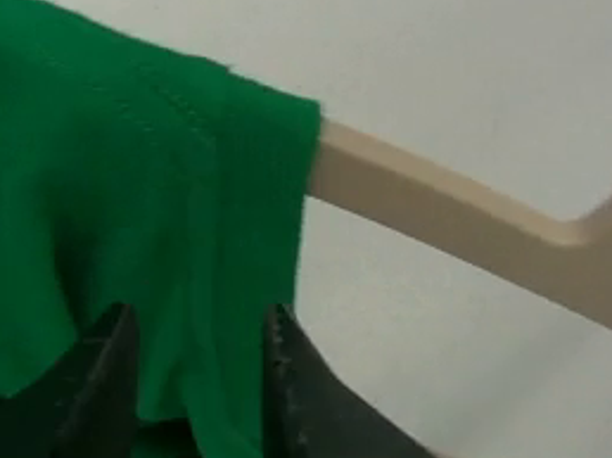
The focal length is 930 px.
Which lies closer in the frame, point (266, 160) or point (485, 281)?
point (266, 160)

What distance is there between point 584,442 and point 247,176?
1.413 ft

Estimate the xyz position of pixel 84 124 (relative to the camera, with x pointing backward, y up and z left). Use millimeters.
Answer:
(-170, 19, 42)

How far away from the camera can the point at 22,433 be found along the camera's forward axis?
0.09 m

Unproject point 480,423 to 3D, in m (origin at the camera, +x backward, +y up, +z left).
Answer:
(-0.542, -0.112, -0.100)

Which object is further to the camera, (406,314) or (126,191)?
(406,314)

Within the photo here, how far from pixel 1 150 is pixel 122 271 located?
36 mm

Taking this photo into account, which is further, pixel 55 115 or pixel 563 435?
pixel 563 435

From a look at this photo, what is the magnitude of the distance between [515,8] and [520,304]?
0.23 metres

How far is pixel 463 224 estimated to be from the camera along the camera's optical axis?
178mm

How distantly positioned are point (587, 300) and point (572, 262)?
11 mm

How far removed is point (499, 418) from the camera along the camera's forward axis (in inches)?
21.45

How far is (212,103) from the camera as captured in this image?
0.17 metres

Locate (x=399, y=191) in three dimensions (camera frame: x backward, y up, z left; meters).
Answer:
(-0.175, 0.007, -0.017)

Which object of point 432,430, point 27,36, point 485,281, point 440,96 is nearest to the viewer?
point 27,36

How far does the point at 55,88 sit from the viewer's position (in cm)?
16.7

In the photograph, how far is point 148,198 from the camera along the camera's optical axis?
0.590 feet

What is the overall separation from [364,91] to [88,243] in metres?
0.46

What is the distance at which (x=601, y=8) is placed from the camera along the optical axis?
687 mm

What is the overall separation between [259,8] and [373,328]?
0.24m

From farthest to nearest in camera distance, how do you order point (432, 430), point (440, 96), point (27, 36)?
1. point (440, 96)
2. point (432, 430)
3. point (27, 36)

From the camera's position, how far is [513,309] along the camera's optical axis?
1.888ft

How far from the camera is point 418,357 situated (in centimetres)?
55.5
